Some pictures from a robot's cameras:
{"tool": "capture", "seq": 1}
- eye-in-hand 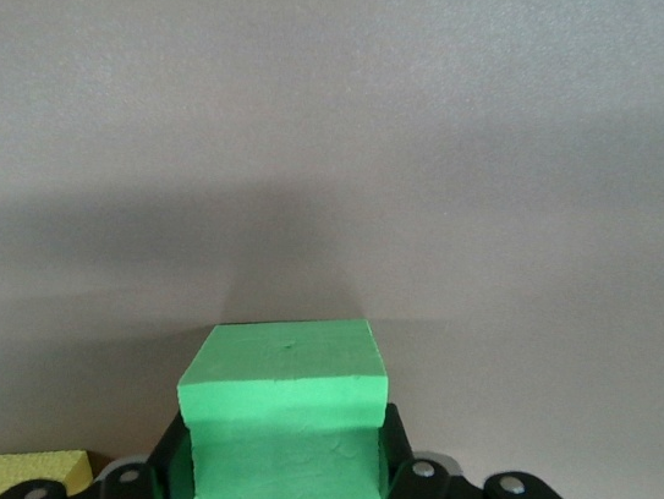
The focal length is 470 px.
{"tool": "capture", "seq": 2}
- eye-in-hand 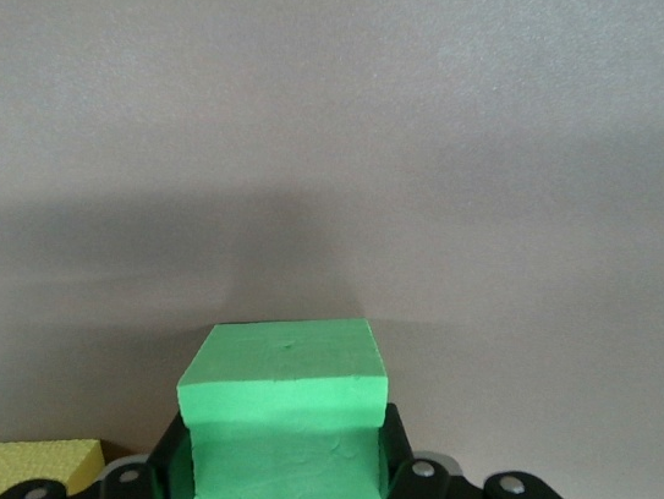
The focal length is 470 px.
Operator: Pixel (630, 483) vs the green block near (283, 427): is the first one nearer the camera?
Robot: No.
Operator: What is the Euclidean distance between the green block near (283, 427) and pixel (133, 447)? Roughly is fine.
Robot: Roughly 113 millimetres.
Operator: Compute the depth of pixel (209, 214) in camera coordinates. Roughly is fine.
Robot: Roughly 180 millimetres.
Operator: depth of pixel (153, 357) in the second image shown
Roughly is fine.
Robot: Roughly 196 millimetres.
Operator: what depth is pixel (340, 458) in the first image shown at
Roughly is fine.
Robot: Roughly 134 millimetres.
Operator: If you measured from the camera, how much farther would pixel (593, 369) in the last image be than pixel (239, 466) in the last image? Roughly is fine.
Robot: Roughly 58 millimetres.
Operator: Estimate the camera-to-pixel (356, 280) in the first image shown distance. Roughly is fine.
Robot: Roughly 186 millimetres.
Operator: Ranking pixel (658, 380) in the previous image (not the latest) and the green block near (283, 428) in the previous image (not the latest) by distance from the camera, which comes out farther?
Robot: Pixel (658, 380) in the previous image (not the latest).
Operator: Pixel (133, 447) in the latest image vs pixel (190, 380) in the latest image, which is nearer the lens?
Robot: Pixel (190, 380) in the latest image.
